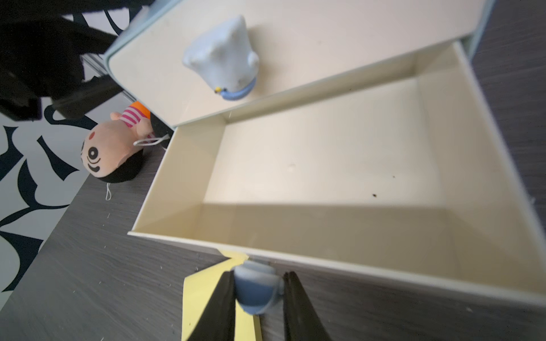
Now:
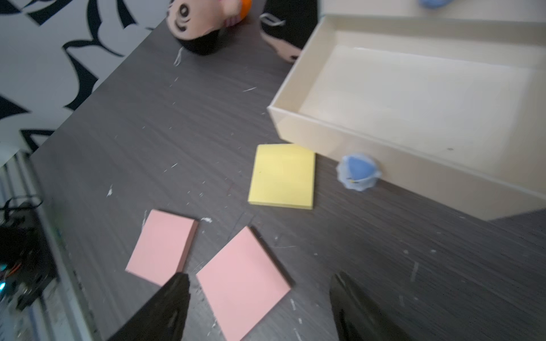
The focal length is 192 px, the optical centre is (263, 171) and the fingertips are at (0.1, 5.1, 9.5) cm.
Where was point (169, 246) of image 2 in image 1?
out of view
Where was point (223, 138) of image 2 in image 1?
[151, 278]
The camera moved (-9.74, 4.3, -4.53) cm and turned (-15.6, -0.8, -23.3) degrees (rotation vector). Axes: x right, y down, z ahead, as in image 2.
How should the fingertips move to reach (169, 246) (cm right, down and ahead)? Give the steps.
In image 1: out of view, so can't triangulate
Estimated depth ≈ 24.6 cm
Right of the camera ≈ -12.2 cm
Down from the camera ≈ 9.0 cm
Offset = (right, down, depth) - fingertips = (-12.2, 9.0, 24.6) - (0.1, 5.1, 9.5) = (-12.3, 3.9, 15.1) cm
If I closed now, would that point be between the fingertips? no
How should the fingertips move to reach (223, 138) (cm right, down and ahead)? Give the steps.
In image 1: (151, 278)
Lens distortion: small
Corrected for the turn = (151, 278) rotated by (15.6, 0.8, 23.3) degrees = (142, 172)
Disparity in x = 142 - 223 = -81 px
Pixels from centre = 142 - 263 = -121 px
Depth = (focal length × move right - pixels from centre × move ahead) / disparity = (192 × (-9.74) - (-121) × (-4.53)) / (-81) = (-1870.08 - 548.13) / (-81) = -2418.21 / (-81) = 29.9 cm
Right of the camera ≈ -6.3 cm
Down from the camera ≈ -4.8 cm
Offset = (right, down, depth) - fingertips = (-6.3, -4.8, 29.9) - (0.1, 5.1, 9.5) = (-6.4, -9.9, 20.4) cm
If I closed now, would that point be between the fingertips? no
